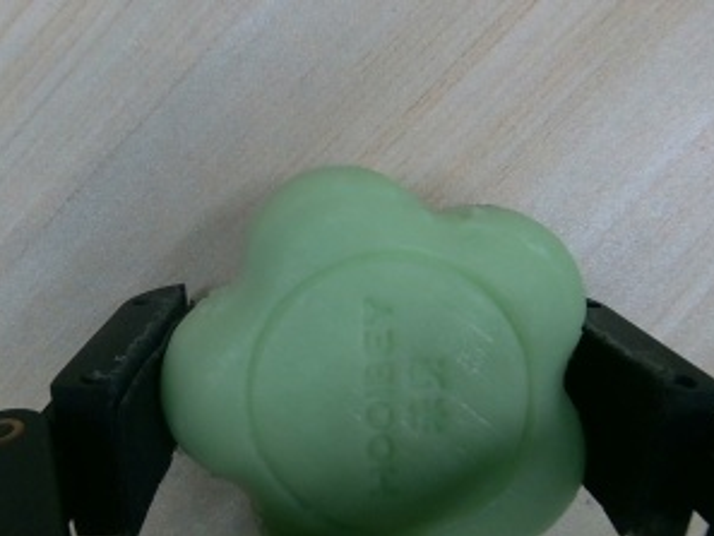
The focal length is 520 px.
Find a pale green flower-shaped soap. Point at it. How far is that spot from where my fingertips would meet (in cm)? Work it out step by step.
Where the fingertips would meet: at (360, 318), depth ≈ 11.2 cm
Pale green flower-shaped soap: at (364, 366), depth ≈ 6.9 cm
Forward = object depth - fingertip depth = 6.9 - 11.2 = -4.3 cm
Right of the fingertips ≈ -0.4 cm
Down from the fingertips ≈ 0.4 cm
Straight-line distance = √(forward² + right² + down²) = √((-4.3)² + (-0.4)² + 0.4²) = 4.3 cm
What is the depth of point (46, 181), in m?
0.10
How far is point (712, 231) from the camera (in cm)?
10.3
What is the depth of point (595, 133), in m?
0.10
